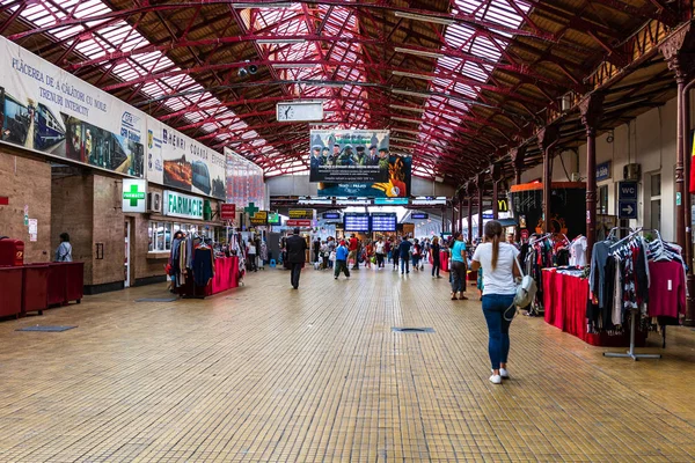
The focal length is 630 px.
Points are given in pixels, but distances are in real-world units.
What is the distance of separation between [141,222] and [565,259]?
13565 mm

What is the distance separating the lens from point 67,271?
43.0ft

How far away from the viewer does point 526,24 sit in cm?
1524

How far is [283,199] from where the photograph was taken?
48781 millimetres

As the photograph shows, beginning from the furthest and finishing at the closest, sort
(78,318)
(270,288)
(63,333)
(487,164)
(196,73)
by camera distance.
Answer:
(487,164) → (196,73) → (270,288) → (78,318) → (63,333)

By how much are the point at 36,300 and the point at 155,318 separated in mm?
2355

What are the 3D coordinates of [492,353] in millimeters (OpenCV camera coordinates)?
(1417, 1191, 6137)

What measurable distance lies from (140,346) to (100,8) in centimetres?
1044

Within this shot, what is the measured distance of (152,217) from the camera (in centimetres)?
2098

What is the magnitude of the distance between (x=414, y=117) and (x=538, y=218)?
10559 millimetres

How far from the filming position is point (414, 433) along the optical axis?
4.50 meters

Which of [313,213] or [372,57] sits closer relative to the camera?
[372,57]

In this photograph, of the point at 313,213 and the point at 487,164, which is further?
the point at 313,213

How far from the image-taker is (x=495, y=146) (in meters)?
27.4

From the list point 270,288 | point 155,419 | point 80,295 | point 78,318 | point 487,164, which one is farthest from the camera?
point 487,164

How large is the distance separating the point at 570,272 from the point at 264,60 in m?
12.4

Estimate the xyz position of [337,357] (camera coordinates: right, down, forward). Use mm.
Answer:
(-117, 1496, 7492)

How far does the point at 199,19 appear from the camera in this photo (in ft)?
56.7

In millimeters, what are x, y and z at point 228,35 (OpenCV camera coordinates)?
(-3553, -5876, 18844)

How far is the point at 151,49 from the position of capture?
54.4 feet

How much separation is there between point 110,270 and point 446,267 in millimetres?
16402

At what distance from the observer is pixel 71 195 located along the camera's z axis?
16.6 m

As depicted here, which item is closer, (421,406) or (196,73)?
(421,406)
